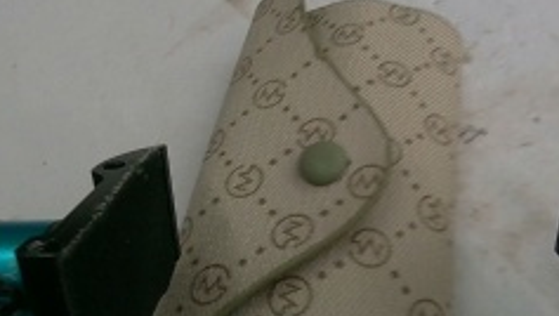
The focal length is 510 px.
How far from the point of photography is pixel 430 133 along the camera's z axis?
0.120 metres

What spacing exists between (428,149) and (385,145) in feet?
0.064

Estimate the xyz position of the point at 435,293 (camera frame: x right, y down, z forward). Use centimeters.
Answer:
(3.1, 2.7, 9.9)

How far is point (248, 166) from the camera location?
11.0cm

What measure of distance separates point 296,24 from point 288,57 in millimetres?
12

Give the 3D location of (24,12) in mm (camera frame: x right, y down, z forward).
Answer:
(-90, -51, 197)

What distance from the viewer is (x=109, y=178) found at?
0.093m

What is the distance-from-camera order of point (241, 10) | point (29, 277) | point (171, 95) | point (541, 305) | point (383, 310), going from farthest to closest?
point (241, 10), point (171, 95), point (541, 305), point (383, 310), point (29, 277)

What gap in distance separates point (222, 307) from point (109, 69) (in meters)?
0.107

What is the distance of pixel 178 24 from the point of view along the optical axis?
0.186 meters

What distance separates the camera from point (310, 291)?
0.096 metres

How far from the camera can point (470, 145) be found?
0.144 metres

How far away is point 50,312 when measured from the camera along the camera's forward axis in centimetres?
7.2

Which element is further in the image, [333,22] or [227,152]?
[333,22]

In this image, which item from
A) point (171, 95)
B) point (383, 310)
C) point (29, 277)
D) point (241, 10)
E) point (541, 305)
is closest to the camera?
point (29, 277)

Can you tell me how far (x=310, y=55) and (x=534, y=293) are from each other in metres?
0.079

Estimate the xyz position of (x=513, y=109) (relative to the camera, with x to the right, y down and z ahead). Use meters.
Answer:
(0.070, -0.015, 0.150)

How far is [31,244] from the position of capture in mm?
75

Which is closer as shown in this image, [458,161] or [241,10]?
[458,161]

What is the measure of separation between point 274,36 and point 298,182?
0.139 feet

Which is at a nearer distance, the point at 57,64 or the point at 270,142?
the point at 270,142

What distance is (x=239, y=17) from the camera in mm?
185
